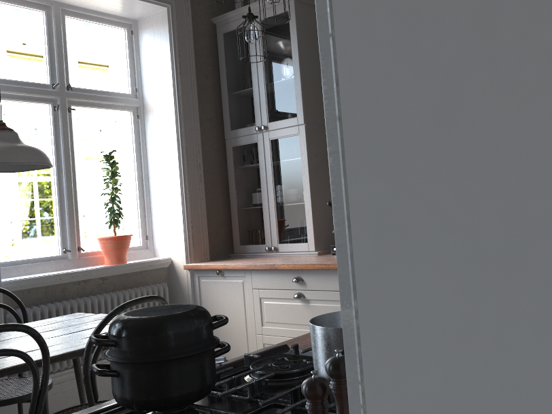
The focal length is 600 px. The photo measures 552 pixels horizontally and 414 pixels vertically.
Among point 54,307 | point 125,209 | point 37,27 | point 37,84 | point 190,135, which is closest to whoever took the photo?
point 54,307

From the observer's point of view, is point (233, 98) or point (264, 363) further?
point (233, 98)

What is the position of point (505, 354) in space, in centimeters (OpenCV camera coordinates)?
(13, 8, 34)

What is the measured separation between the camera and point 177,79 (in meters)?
4.48

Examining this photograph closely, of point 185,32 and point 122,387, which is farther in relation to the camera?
point 185,32

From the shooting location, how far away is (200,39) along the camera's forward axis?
4.72 metres

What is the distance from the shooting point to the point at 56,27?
13.8 feet

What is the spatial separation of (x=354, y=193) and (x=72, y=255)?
4060 mm

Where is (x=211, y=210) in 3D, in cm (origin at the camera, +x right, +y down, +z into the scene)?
(-50, 3, 468)

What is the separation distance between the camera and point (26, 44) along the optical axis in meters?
7.82

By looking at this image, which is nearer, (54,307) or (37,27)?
(54,307)

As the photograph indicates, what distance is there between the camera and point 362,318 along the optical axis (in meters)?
0.41

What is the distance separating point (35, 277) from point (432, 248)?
12.3 feet

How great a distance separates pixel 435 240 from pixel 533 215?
61 mm

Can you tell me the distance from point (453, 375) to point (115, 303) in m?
3.97

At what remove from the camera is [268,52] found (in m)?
4.44

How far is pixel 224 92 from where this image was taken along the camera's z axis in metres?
4.74

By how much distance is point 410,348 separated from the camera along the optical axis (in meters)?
0.38

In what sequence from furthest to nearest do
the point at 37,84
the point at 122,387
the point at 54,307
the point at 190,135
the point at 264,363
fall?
the point at 190,135
the point at 37,84
the point at 54,307
the point at 264,363
the point at 122,387

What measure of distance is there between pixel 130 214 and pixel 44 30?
16.1 feet

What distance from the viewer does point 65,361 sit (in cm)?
382

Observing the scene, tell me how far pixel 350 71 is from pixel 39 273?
3969 mm

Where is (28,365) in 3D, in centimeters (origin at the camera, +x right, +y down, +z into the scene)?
(-79, 50, 196)
